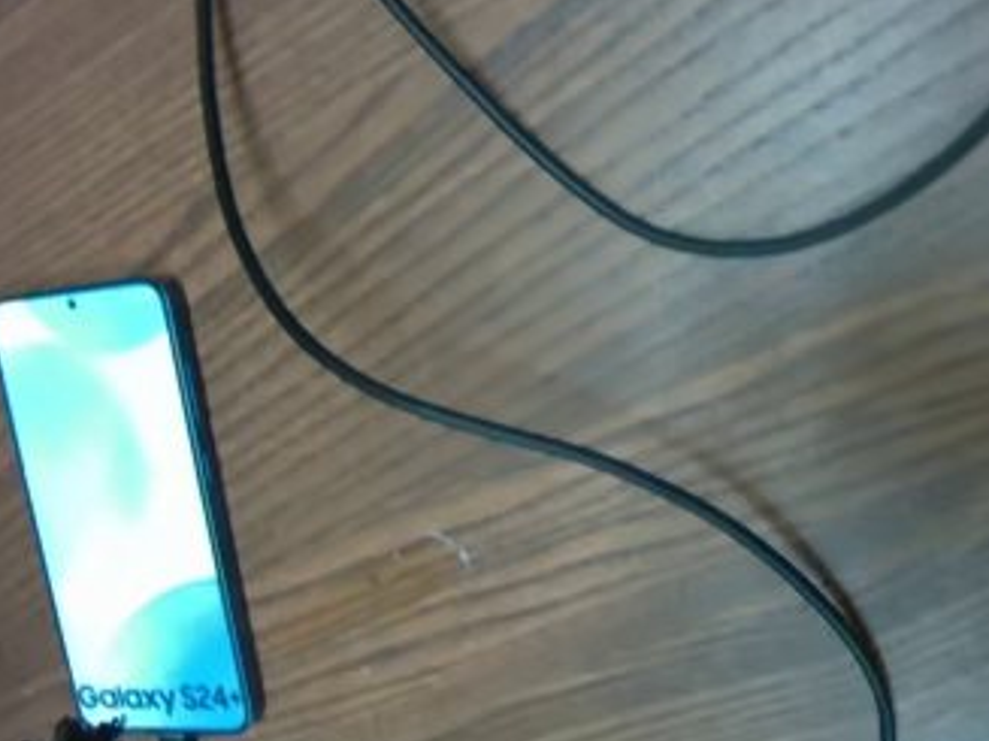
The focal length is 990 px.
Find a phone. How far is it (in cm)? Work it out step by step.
Location: (89, 343)
Opposite edges: (82, 289), (170, 731)
Span in the image = sqrt((170 - 82)^2 + (731 - 289)^2) = 451 px
Physical span ≈ 15.6 cm
Depth = focal length * physical span / span in the image = 990 * 15.6 / 451 = 34.2 cm
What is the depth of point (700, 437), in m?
0.289
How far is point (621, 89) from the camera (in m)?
0.275
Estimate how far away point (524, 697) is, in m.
0.318
